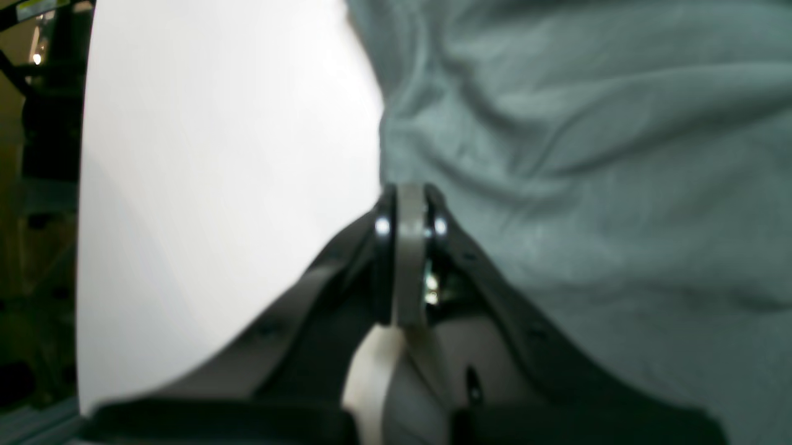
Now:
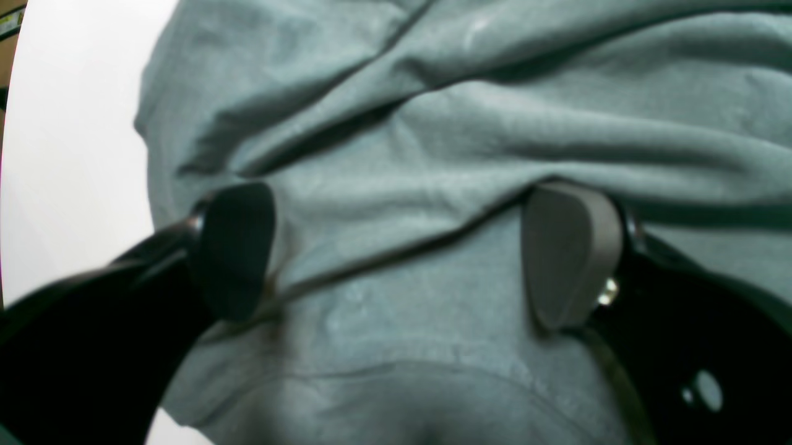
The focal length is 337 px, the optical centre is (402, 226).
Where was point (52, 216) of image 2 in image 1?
[162, 214]
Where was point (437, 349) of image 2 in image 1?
hidden
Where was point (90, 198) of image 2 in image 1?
[200, 201]
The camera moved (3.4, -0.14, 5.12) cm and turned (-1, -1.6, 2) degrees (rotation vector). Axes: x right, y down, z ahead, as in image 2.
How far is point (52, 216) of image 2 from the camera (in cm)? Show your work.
In image 1: (162, 214)
Lens distortion: too large to triangulate
Depth ≈ 17.9 cm
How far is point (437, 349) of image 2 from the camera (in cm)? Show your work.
In image 1: hidden, so can't triangulate
Depth ≈ 9.6 cm
